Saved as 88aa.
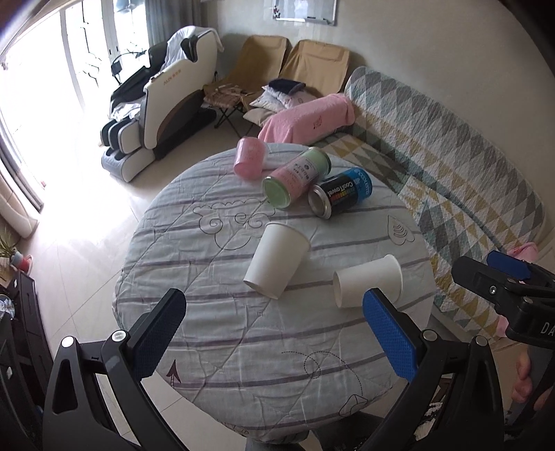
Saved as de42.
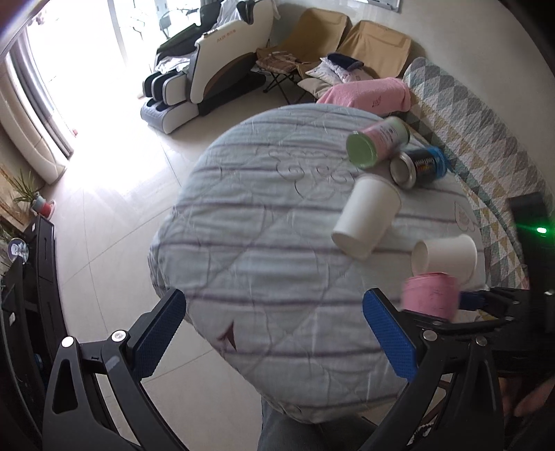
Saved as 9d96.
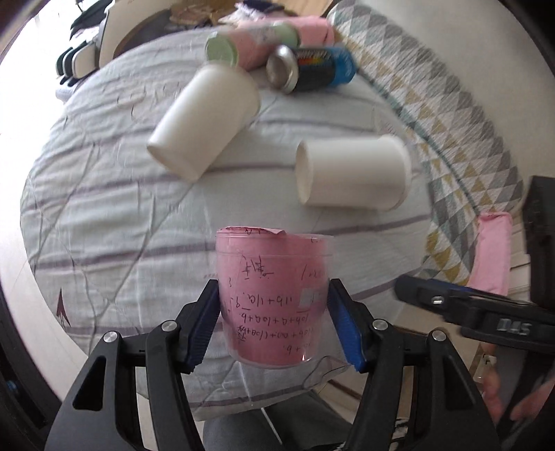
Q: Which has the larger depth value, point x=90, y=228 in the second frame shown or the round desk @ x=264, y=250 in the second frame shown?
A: Point x=90, y=228 in the second frame shown
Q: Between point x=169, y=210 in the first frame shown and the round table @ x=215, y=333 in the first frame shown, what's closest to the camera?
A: The round table @ x=215, y=333 in the first frame shown
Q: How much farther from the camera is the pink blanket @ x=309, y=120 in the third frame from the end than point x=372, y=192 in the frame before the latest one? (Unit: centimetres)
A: 67.4cm
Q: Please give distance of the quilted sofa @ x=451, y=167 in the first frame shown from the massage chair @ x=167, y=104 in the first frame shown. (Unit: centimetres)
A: 190.0cm
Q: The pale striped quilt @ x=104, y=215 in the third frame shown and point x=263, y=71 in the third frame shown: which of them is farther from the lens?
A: Point x=263, y=71 in the third frame shown
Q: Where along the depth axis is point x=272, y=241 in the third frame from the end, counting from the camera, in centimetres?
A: 27.0cm
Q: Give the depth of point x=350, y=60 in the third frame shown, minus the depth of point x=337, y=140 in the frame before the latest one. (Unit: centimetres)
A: -14.6cm
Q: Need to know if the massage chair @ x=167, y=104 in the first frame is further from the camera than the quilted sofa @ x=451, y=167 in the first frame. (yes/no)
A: Yes
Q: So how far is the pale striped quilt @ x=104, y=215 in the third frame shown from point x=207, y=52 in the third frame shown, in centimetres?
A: 23.0cm
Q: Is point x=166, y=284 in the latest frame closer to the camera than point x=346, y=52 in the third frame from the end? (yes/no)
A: Yes
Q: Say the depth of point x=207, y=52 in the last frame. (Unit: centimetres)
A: 19.7cm
